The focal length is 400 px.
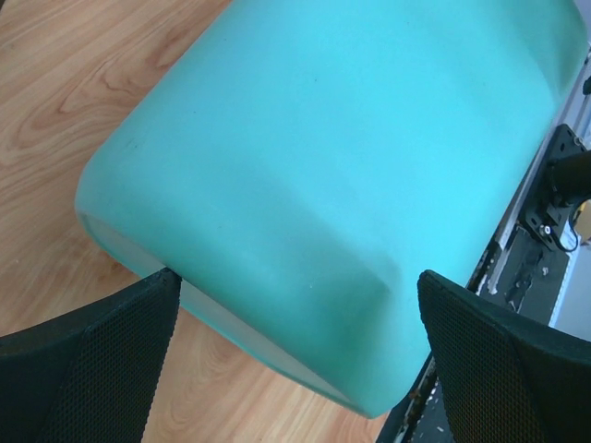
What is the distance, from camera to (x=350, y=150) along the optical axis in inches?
6.40

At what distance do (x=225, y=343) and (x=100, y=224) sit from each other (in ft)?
0.66

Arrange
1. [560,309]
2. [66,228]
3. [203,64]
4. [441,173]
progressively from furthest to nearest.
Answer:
[560,309], [66,228], [441,173], [203,64]

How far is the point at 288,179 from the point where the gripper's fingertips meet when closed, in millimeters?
36

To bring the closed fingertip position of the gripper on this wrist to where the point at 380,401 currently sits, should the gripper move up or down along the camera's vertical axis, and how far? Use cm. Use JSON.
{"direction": "down", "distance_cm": 5.1}

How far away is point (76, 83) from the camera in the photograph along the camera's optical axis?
0.985ft

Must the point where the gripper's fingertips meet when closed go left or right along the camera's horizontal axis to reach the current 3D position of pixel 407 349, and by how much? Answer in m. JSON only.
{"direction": "right", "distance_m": 0.045}

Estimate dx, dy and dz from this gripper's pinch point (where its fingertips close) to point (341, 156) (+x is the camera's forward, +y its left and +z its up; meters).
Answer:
(0.011, -0.018, 0.046)

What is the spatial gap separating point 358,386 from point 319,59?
130mm

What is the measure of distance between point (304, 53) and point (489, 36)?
0.11 metres

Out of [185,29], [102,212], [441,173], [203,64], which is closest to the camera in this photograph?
[102,212]

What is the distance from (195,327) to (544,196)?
1.543 ft

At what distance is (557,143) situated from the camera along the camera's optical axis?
1.830 feet

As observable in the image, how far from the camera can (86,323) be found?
0.09 meters

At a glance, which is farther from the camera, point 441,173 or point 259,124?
point 441,173

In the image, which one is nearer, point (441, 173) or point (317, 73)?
point (317, 73)

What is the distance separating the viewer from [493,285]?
459mm

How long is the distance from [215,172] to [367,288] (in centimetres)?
7.3

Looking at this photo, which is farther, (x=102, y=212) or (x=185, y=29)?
(x=185, y=29)

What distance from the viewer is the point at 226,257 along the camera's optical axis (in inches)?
5.36

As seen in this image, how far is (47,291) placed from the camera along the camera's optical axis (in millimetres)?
267

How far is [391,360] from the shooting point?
0.16 m

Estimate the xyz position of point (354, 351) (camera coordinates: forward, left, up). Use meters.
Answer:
(0.151, -0.022, -0.049)

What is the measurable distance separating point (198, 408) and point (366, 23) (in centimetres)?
27.6

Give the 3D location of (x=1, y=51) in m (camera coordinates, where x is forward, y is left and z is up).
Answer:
(0.282, 0.209, 0.121)

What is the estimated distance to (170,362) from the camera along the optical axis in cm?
29.3

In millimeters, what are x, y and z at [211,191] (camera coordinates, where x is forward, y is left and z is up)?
(138, 29, 10)
